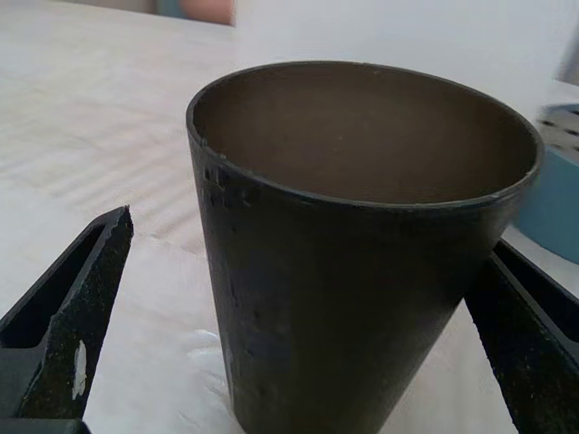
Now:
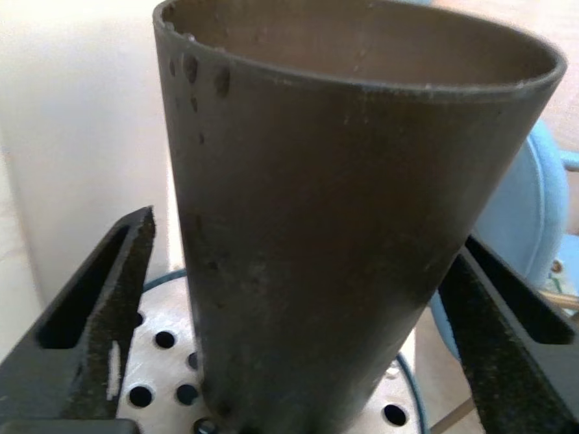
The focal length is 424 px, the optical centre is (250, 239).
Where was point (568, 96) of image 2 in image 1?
out of view
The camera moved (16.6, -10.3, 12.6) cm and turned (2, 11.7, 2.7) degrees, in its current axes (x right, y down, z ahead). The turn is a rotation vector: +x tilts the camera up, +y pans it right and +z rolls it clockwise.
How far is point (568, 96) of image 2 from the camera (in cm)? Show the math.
Match in image 1: out of view, so can't triangulate
Depth by eye ≈ 93.9 cm
